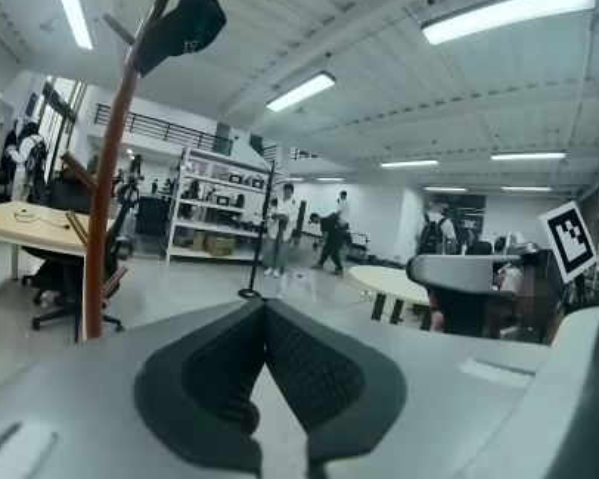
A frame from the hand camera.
Quick one: depth of the dark cap @ (x=182, y=21) in m? Digits only. 0.24
The brown wooden coat rack @ (x=102, y=202) is how far from the camera in m? Digits only. 0.28
Is distance camera to pixel (x=345, y=288) smaller than 2m? Reply YES or NO. NO
How far does the camera sit from pixel (x=157, y=242) in m? Digits only. 3.23
Estimate depth: pixel (x=388, y=171). Measure in m. Digits only. 5.40
What's the depth to pixel (x=384, y=217) in m? Digits only. 5.58
depth check: pixel (x=316, y=174) beyond pixel (x=396, y=282)? Reply YES or NO. YES
